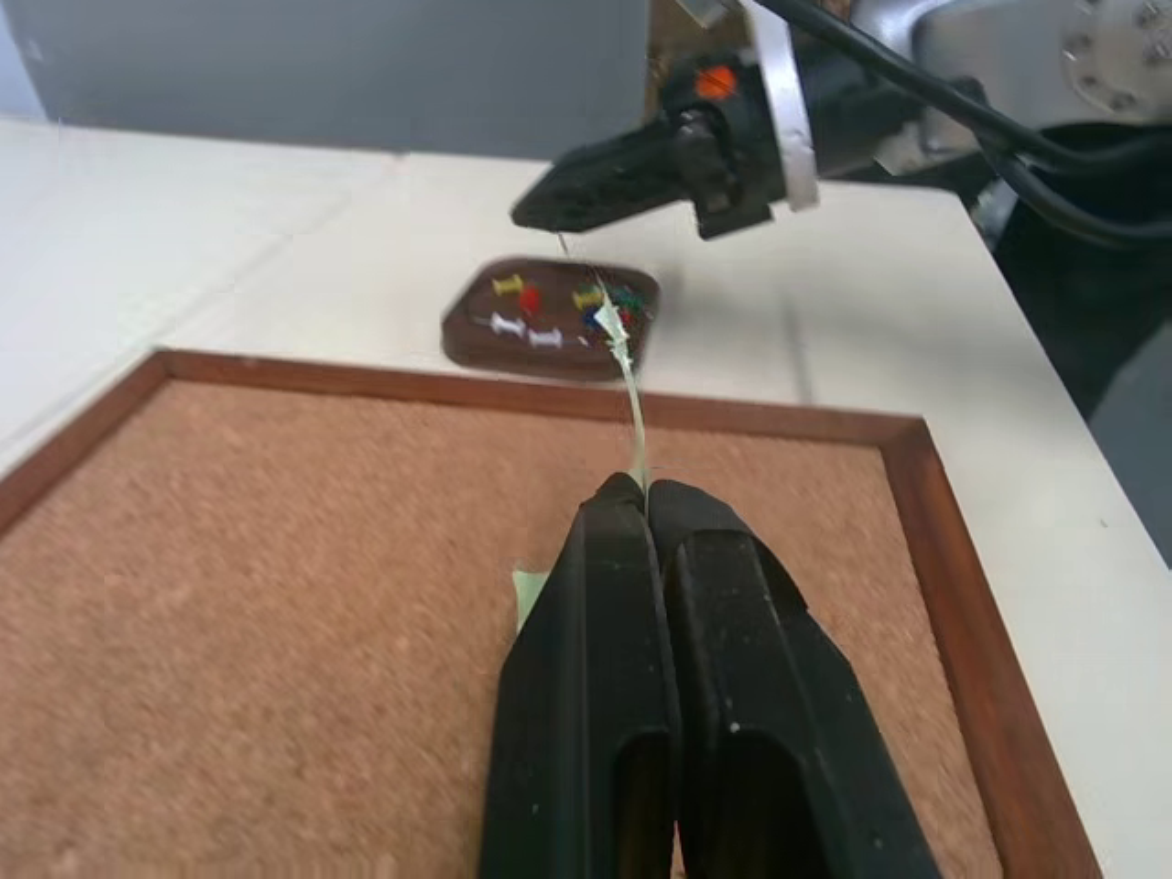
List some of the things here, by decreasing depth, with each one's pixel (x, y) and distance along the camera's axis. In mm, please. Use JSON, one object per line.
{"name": "red push pin", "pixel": [530, 297], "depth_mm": 324}
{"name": "brown tray", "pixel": [524, 315], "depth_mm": 309}
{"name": "white push pin", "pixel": [553, 339], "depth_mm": 294}
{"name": "cork board", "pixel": [253, 614], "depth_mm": 183}

